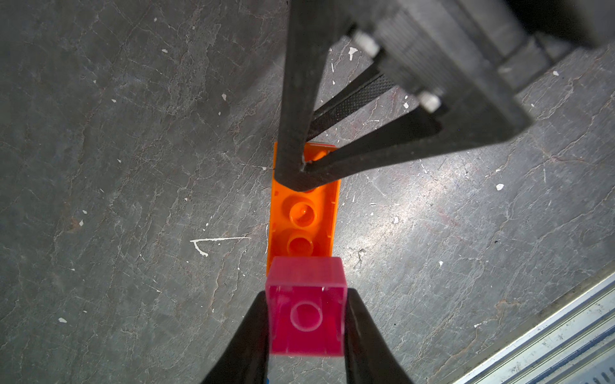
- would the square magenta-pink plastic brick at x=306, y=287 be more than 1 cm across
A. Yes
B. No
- A.
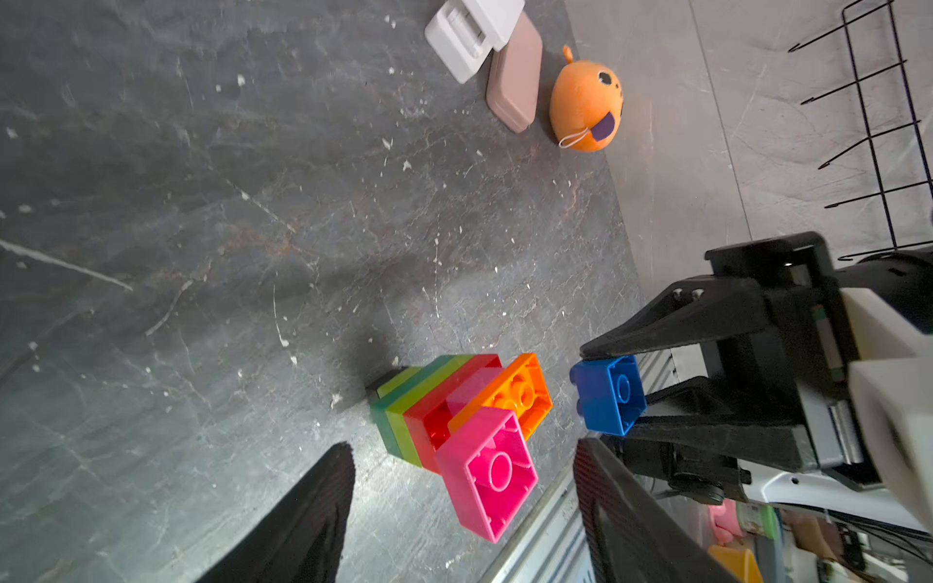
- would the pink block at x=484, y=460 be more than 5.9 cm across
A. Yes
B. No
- B.
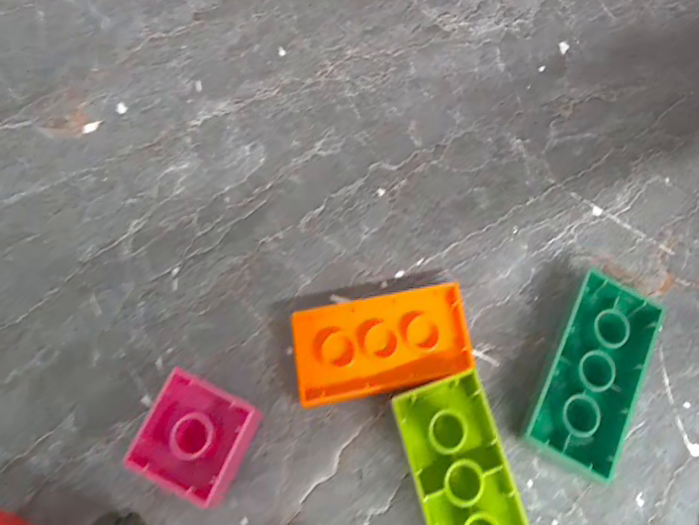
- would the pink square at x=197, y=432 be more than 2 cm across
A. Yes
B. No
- A.
